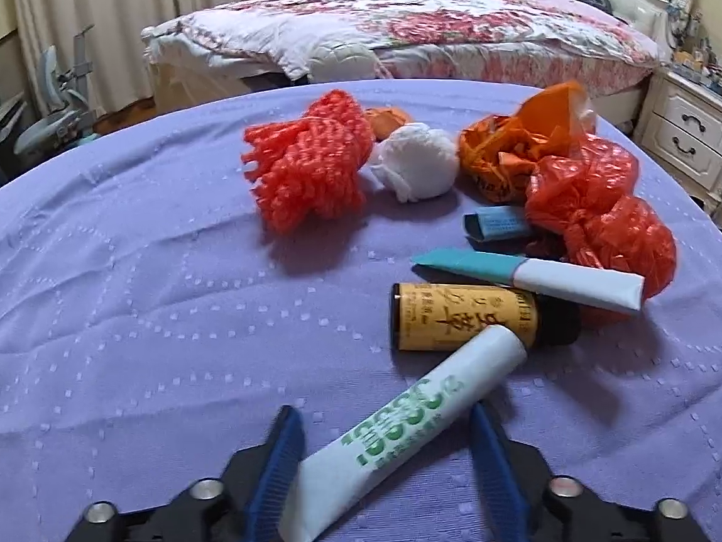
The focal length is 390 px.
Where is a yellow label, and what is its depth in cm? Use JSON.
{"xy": [467, 319], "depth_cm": 12.5}
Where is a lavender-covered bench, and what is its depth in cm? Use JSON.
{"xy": [85, 298], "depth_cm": 15.3}
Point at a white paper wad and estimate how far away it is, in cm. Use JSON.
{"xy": [415, 161], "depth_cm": 17.6}
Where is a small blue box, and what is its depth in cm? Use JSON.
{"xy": [496, 223], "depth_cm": 16.5}
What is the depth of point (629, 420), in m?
0.121
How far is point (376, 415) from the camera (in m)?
0.113
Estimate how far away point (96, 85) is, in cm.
162.8
